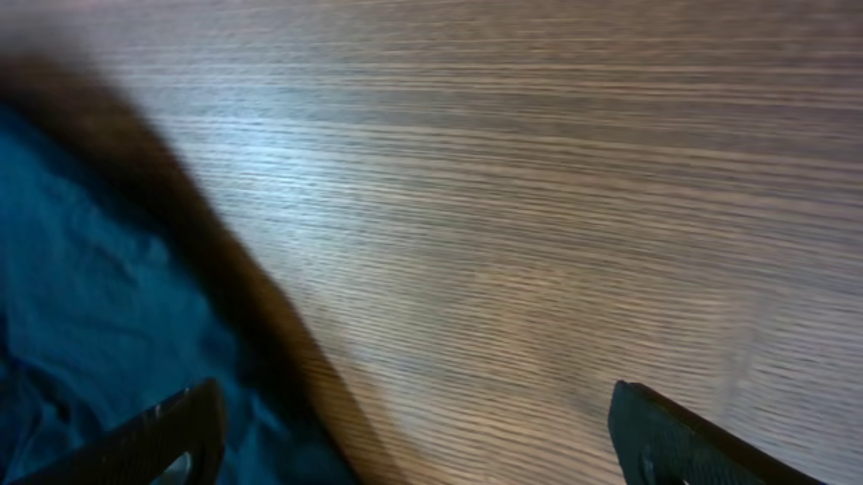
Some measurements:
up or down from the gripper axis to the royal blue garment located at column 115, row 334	down
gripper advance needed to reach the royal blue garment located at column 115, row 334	9.9 cm
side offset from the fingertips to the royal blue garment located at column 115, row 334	15.2 cm left
